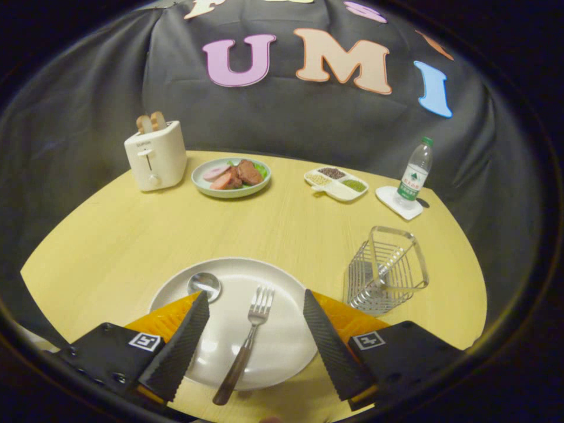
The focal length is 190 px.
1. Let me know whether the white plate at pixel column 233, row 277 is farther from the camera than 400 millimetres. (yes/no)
No
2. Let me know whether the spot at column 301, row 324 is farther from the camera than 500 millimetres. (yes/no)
No
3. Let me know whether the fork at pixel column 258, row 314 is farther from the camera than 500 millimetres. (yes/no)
No
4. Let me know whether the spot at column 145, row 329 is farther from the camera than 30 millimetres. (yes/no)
Yes
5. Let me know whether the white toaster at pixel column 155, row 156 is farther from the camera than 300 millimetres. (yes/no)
Yes
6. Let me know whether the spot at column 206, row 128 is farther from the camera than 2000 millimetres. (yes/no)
No
